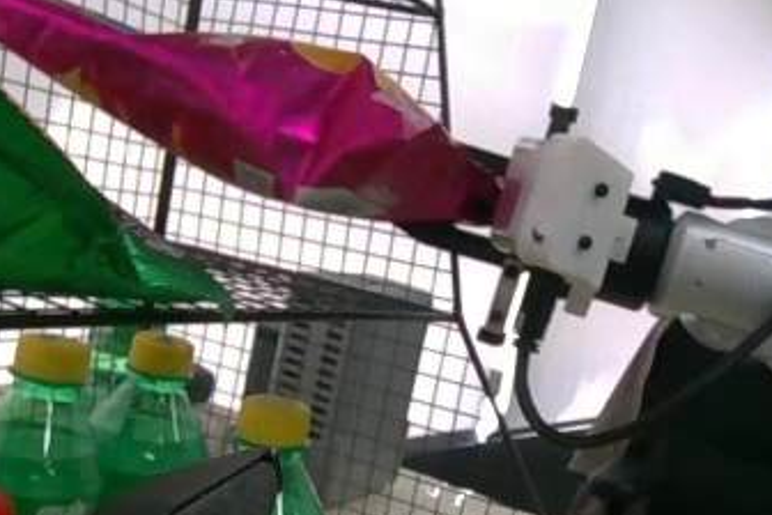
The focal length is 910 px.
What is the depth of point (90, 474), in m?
0.370
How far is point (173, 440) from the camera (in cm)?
41.3
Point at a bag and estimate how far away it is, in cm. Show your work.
Position in the image: (226, 100)
Endpoints: (188, 161), (215, 35)
Apparent size = sqrt((215 - 188)**2 + (161 - 35)**2) = 129 px
True size ~ 3.9 cm
Depth = focal length * true size / apparent size = 910 * 3.9 / 129 = 27.5 cm
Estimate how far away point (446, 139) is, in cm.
32.9
